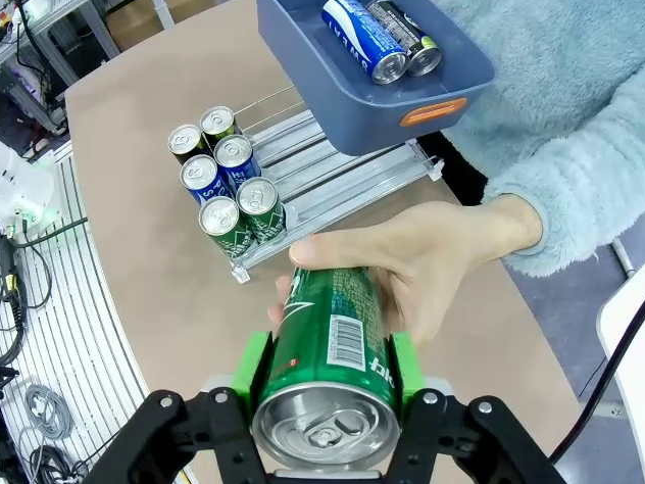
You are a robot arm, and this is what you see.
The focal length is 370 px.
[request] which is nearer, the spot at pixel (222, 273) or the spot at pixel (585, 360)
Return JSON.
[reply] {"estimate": "spot at pixel (222, 273)"}
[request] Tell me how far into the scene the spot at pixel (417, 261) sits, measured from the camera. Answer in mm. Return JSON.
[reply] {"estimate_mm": 226}
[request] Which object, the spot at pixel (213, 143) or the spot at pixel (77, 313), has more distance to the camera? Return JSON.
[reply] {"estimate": "spot at pixel (77, 313)"}
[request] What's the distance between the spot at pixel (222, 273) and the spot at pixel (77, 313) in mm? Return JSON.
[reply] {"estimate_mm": 421}
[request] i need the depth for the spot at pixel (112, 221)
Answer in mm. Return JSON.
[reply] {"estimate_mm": 598}
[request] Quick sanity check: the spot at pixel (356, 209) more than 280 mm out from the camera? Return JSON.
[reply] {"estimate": true}
